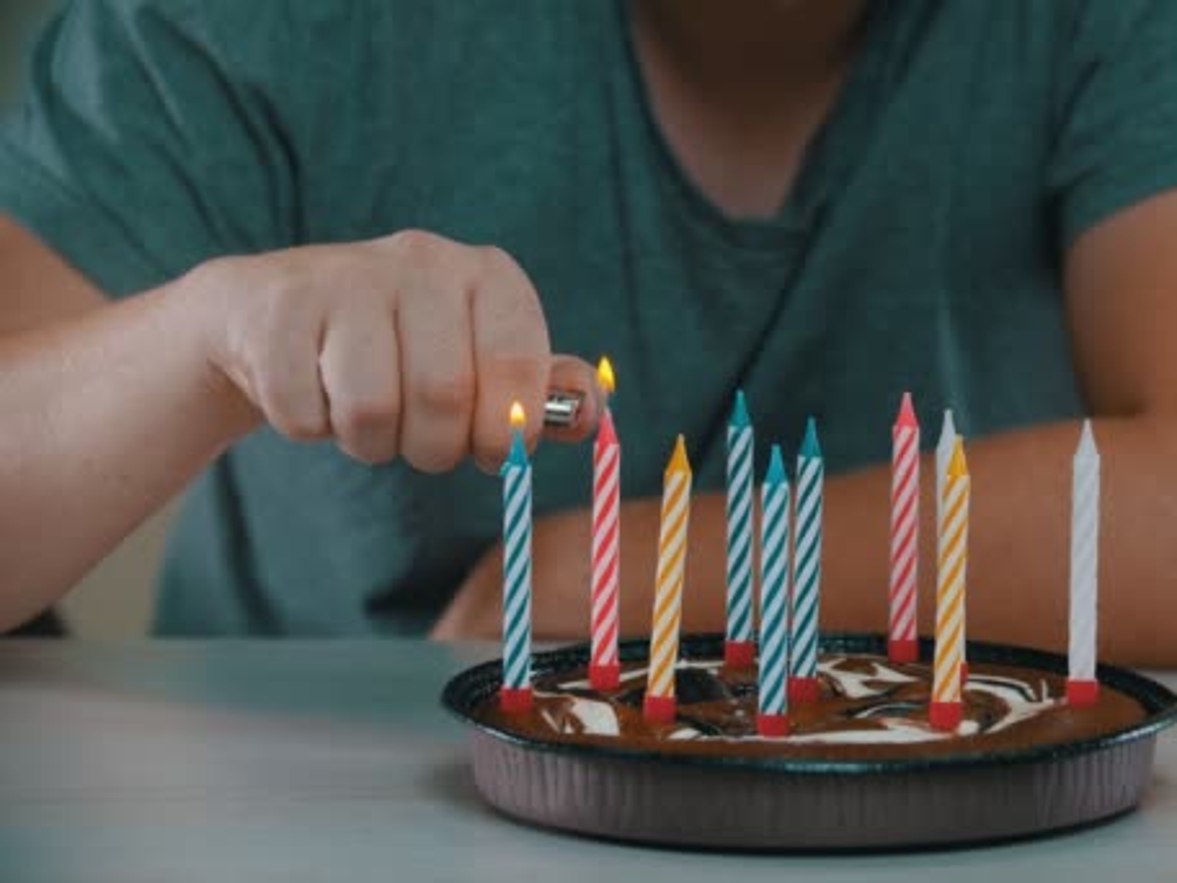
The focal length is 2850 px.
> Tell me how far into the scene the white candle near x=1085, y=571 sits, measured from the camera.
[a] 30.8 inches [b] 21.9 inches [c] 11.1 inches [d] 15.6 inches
a
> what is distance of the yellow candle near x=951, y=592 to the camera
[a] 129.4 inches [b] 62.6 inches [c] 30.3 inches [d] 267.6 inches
c
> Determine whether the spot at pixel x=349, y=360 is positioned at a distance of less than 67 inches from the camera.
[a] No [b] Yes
b
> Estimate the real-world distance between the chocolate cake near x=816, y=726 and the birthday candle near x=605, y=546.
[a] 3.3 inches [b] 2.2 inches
a
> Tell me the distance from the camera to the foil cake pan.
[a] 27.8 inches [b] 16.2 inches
a
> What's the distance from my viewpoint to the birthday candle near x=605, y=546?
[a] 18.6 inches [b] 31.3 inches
b
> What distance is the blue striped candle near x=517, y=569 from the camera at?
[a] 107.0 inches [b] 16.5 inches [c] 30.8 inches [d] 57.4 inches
c
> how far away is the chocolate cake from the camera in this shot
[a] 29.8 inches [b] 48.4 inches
a
